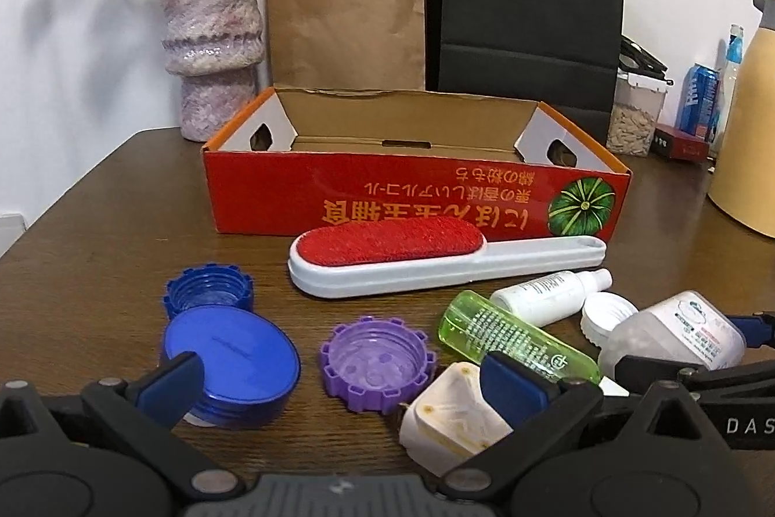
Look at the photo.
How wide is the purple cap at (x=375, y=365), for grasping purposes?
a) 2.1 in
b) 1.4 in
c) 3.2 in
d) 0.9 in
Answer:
a)
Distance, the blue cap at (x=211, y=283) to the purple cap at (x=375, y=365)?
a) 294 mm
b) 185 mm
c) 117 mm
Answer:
c)
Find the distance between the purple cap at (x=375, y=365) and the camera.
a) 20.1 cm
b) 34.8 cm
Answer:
a)
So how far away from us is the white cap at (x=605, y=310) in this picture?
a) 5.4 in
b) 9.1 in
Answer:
b)
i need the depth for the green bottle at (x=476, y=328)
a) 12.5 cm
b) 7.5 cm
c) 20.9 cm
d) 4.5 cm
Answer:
c)
